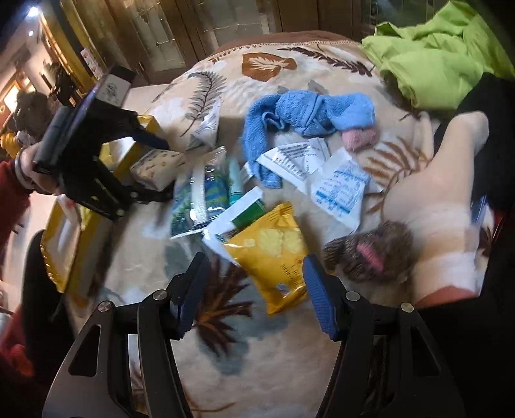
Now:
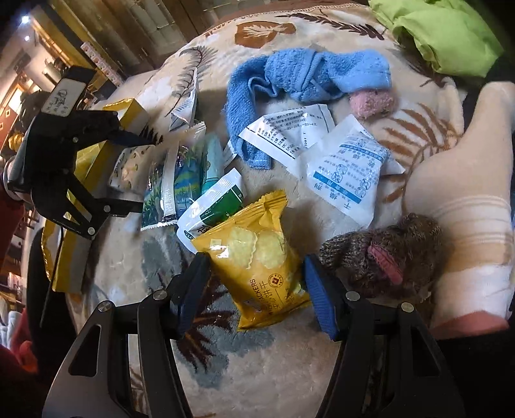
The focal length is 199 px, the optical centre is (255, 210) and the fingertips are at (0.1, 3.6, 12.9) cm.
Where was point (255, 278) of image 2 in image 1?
[285, 263]
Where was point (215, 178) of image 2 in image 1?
[239, 193]
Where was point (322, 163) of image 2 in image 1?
[322, 184]
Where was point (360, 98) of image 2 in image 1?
[350, 134]
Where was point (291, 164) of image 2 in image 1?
[300, 184]
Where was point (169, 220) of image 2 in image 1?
[200, 228]
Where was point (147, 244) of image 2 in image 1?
[170, 249]
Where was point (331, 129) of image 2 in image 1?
[327, 158]
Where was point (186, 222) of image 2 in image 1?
[216, 227]
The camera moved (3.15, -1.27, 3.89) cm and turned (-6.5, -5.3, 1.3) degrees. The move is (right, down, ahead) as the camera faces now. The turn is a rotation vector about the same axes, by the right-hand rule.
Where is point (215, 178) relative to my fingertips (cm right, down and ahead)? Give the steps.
Same point in image 1: (239, 193)
Lens distortion: small
Corrected for the turn = (239, 193) rotated by (6.5, 5.3, -1.3) degrees = (257, 170)
Parallax in x = 257 - 215 = 42 px
Pixels from centre = 257 - 255 = 2 px
Depth = (focal length * move right - pixels from centre * move ahead) / parallax = (199 * 3.15 - 2 * 3.89) / 42 = (626.85 - 7.78) / 42 = 619.07 / 42 = 14.7 cm
Right of the camera = (x - centre x) * depth / focal length = (215 - 255) * 14.7 / 199 = -3.0 cm
Down from the camera = (y - centre y) * depth / focal length = (178 - 210) * 14.7 / 199 = -2.4 cm
From the fingertips = (right, down, depth) - fingertips = (-3.0, -2.4, 14.7) - (0.1, 3.6, 12.9) = (-3.1, -6.0, 1.8) cm
Would the fingertips close on that exact spot? no
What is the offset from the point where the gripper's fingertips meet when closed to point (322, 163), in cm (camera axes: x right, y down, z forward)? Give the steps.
Same point in image 1: (322, 184)
Lens distortion: small
Corrected for the turn = (322, 184) rotated by (6.5, 5.3, -1.3) degrees = (344, 157)
Parallax in x = 344 - 322 = 22 px
Pixels from centre = 344 - 255 = 89 px
Depth = (focal length * move right - pixels from centre * move ahead) / parallax = (199 * 3.15 - 89 * 3.89) / 22 = (626.85 - 346.21) / 22 = 280.64 / 22 = 12.8 cm
Right of the camera ~ 4.6 cm
Down from the camera ~ -3.2 cm
From the fingertips = (right, down, depth) - fingertips = (4.6, -3.2, 12.8) - (0.1, 3.6, 12.9) = (4.5, -6.8, -0.1) cm
Would the fingertips close on that exact spot? no
